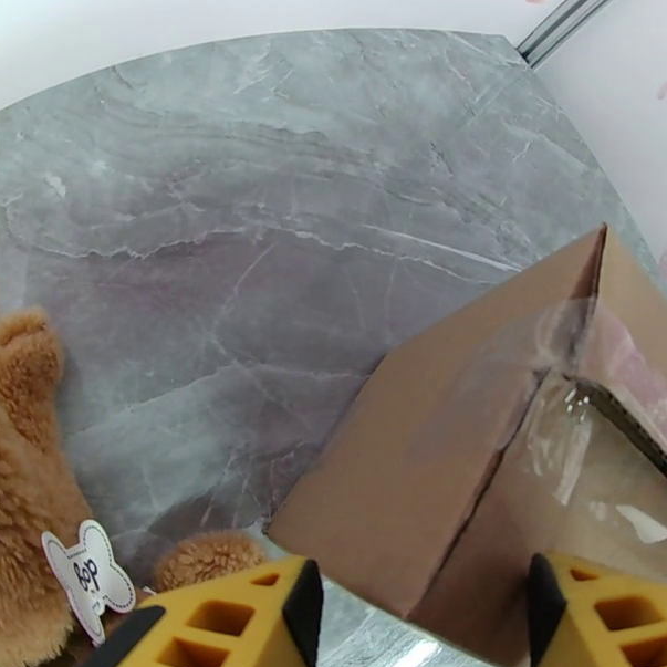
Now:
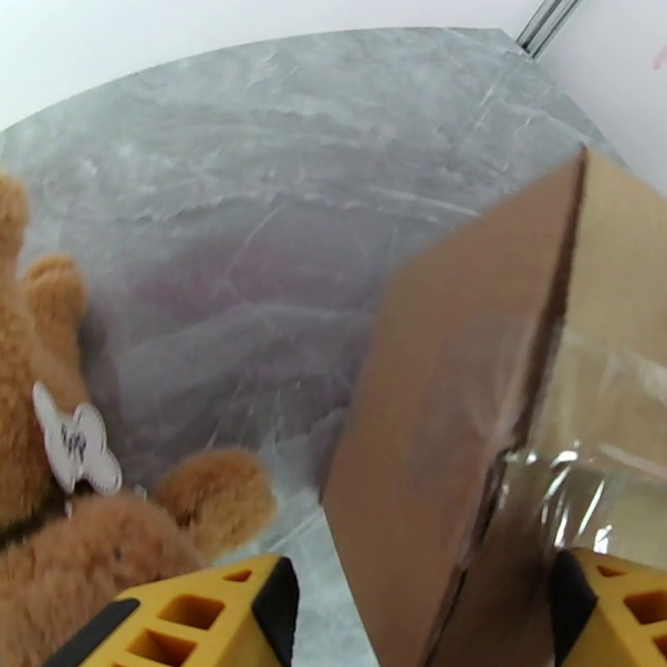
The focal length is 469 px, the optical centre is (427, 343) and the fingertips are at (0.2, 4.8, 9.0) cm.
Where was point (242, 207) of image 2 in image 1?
[230, 245]
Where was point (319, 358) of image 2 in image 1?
[314, 425]
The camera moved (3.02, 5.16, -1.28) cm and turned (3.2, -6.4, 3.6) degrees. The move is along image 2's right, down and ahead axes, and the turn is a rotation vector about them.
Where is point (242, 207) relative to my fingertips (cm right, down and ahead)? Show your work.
Same point in image 1: (230, 245)
Lens distortion: too large to triangulate
Depth ≈ 27.2 cm
Right of the camera ≈ -11.8 cm
Down from the camera ≈ -8.7 cm
Offset = (right, down, depth) − fingertips = (-11.8, -8.7, 27.2) − (0.2, 4.8, 9.0) = (-12.0, -13.5, 18.2) cm
Between the fingers? no
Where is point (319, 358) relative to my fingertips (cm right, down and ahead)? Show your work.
Same point in image 1: (314, 425)
Lens distortion: small
Corrected for the turn = (314, 425) rotated by (-3.2, 6.4, -3.6) degrees = (373, 456)
Disparity in y = 456 − 358 = 98 px
Pixels from centre = 456 − 343 = 113 px
Depth = (focal length × move down − pixels from centre × move ahead) / disparity = (469 × 5.16 − 113 × (-1.28)) / 98 = (2420.04 − (-144.64)) / 98 = 2564.68 / 98 = 26.2 cm
Right of the camera ≈ -6.2 cm
Down from the camera ≈ 0.9 cm
Offset = (right, down, depth) − fingertips = (-6.2, 0.9, 26.2) − (0.2, 4.8, 9.0) = (-6.4, -3.9, 17.2) cm
Between the fingers? no
